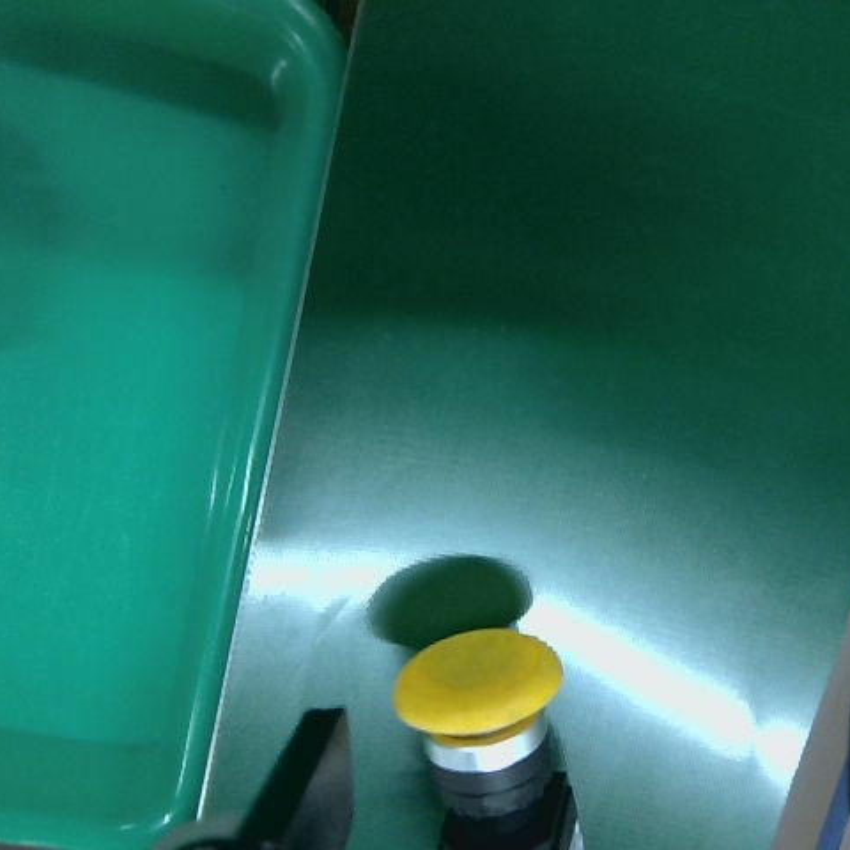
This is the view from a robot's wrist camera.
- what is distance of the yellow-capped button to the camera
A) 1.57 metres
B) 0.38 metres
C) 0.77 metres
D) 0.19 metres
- D
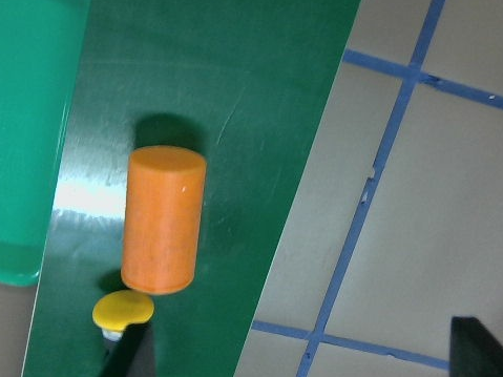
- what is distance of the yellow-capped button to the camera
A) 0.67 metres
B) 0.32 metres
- B
